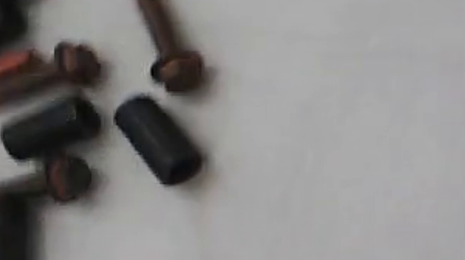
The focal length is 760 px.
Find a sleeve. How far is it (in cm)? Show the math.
Location: (158, 138)
Endpoints: (130, 99), (189, 178)
Size in the image = √((189 − 130)² + (178 − 99)²) = 99 px
Physical size ≈ 3.7 cm
Distance = focal length × physical size / size in the image = 760 × 3.7 / 99 = 28.4 cm
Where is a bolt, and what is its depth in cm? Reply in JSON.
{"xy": [154, 14], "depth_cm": 28.9}
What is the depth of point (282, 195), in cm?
26.0
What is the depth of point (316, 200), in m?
0.255
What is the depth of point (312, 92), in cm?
26.5
